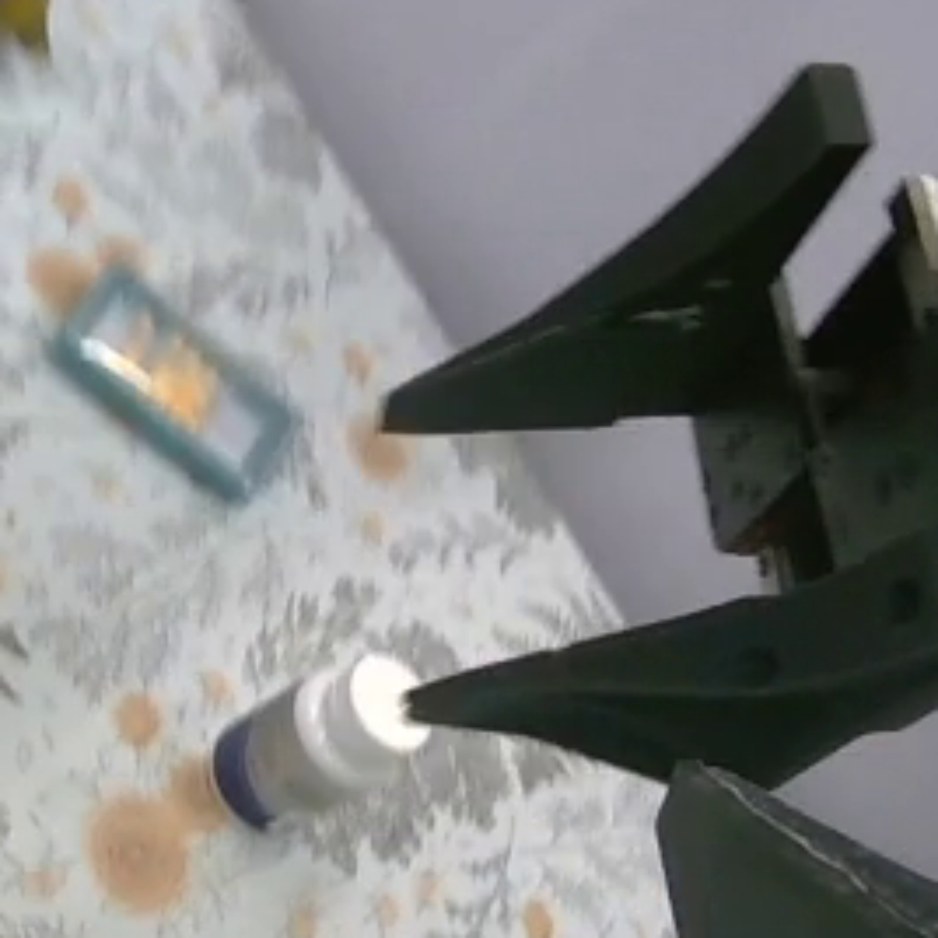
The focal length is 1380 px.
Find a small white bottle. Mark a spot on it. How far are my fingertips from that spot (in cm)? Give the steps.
Where the fingertips would meet: at (264, 798), depth ≈ 14.9 cm
Small white bottle: at (330, 740), depth ≈ 50.3 cm
Ahead = object depth − fingertip depth = 50.3 − 14.9 = 35.4 cm
Right of the fingertips ≈ 2.1 cm
Down from the fingertips ≈ 2.1 cm
Distance = √(ahead² + right² + down²) = √(35.4² + 2.1² + 2.1²) = 35.5 cm
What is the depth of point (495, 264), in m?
0.799
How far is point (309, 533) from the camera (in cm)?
64.9
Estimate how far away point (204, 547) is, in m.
0.605
